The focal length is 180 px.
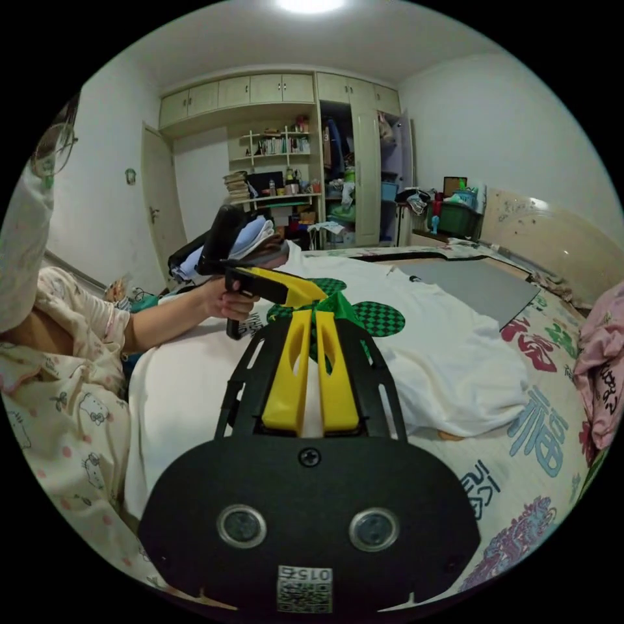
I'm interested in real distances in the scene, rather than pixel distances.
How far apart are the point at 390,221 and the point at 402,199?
106.5 centimetres

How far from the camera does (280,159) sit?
126.27 inches

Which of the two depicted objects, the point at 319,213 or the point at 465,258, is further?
the point at 319,213

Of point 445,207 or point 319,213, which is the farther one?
point 319,213

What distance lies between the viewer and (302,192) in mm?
3264

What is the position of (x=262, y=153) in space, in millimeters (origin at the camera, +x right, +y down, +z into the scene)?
(-993, -3574, 3014)

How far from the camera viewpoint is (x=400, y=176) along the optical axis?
322.4 cm

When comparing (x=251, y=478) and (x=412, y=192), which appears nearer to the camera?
(x=251, y=478)

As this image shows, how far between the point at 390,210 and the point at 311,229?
7.022 ft

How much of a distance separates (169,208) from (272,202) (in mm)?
2234

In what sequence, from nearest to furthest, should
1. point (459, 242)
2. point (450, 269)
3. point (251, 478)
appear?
point (251, 478), point (450, 269), point (459, 242)

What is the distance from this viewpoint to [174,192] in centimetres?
291.4

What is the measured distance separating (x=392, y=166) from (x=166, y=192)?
5.05m

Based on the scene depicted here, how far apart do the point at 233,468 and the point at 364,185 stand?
4304mm

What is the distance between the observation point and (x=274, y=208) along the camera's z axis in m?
3.45

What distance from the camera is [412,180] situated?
9.690 ft

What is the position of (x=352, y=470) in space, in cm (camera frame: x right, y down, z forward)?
(1.3, 4.4, 4.1)

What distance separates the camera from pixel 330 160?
2879 millimetres

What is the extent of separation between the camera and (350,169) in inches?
118.85

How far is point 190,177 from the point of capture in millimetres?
2917

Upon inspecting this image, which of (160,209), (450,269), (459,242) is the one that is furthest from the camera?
(160,209)

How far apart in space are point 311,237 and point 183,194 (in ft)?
10.51

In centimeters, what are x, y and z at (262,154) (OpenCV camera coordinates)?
(-100.6, -355.3, 301.4)
